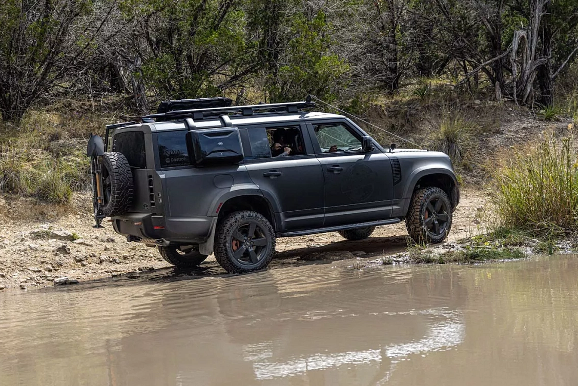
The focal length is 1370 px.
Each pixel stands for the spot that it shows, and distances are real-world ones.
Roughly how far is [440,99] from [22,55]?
1032 centimetres

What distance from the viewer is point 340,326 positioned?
9.52 metres

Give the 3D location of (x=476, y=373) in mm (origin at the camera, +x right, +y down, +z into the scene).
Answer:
(972, 936, 7120)

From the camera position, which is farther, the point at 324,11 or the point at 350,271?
the point at 324,11

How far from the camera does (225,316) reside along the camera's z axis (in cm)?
1084

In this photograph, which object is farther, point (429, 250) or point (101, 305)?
point (429, 250)

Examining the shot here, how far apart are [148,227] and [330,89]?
39.0 feet

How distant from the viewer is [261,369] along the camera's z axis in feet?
25.5

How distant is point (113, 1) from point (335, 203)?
1022cm

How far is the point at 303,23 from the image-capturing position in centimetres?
2593

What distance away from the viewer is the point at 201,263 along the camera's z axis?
18257mm

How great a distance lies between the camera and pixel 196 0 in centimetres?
2574

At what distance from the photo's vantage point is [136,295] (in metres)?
13.5

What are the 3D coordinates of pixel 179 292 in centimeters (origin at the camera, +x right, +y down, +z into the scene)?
(-108, 98, 1349)

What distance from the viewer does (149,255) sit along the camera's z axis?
19003 mm

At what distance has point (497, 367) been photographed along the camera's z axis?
23.9 ft

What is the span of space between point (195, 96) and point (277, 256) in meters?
7.64

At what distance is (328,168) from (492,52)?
50.6 ft

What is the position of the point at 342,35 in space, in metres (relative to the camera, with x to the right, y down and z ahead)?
(1.12, -3.29, 28.72)

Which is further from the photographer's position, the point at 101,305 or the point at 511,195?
the point at 511,195

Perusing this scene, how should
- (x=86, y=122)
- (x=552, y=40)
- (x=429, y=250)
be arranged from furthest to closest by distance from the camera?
1. (x=552, y=40)
2. (x=86, y=122)
3. (x=429, y=250)

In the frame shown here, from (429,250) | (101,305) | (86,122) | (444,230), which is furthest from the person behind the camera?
(86,122)

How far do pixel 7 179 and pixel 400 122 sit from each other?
11238 mm
